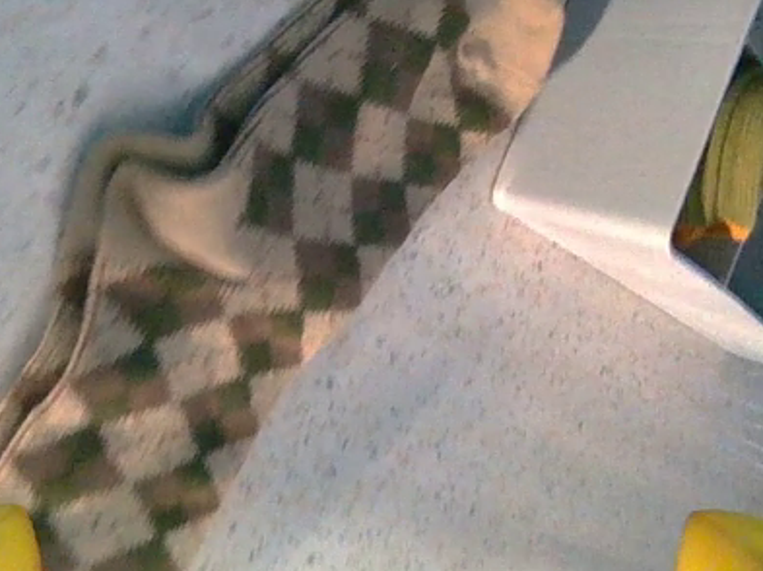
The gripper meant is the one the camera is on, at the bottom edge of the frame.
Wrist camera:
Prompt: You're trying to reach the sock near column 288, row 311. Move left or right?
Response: Left.

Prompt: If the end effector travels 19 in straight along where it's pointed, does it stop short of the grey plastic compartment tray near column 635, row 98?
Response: No.

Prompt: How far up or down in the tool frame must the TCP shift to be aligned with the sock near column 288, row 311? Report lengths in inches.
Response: 1.9 in down.

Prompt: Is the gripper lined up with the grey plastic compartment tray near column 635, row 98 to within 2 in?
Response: No.

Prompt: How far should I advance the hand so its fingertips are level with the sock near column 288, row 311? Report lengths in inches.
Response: 5.6 in.

